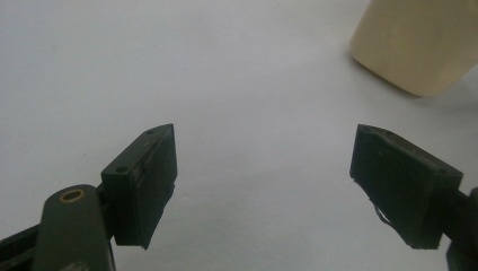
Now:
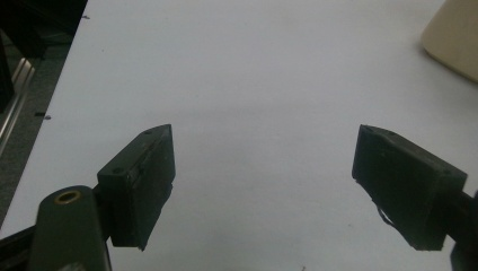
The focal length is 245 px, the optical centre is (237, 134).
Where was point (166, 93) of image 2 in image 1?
[44, 155]
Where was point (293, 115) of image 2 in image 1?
[207, 163]
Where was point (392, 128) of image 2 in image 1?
[323, 162]
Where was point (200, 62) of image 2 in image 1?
[93, 104]
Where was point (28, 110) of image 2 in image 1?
out of view
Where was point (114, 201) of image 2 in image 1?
on the gripper
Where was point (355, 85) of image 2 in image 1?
[281, 111]
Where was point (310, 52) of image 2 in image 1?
[230, 74]
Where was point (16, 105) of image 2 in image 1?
out of view
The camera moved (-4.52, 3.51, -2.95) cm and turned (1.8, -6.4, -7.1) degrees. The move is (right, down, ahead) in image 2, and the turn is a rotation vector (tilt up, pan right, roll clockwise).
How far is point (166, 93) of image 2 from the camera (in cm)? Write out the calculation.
Same point in image 1: (44, 155)
Lens distortion: small
Corrected for the turn = (44, 155) rotated by (-1.8, 6.4, 7.1) degrees = (83, 140)
Disparity in x = 83 - 166 = -83 px
Pixels from centre = 83 - 237 = -154 px
Depth = (focal length × move right - pixels from centre × move ahead) / disparity = (245 × (-4.52) - (-154) × (-2.95)) / (-83) = (-1107.4 - 454.3) / (-83) = -1561.7 / (-83) = 18.8 cm
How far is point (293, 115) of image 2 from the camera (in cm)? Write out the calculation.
Same point in image 1: (207, 163)
Lens distortion: small
Corrected for the turn = (207, 163) rotated by (-1.8, 6.4, 7.1) degrees = (231, 168)
Disparity in x = 231 - 293 = -62 px
Pixels from centre = 231 - 237 = -6 px
Depth = (focal length × move right - pixels from centre × move ahead) / disparity = (245 × (-4.52) - (-6) × (-2.95)) / (-62) = (-1107.4 - 17.7) / (-62) = -1125.1 / (-62) = 18.1 cm
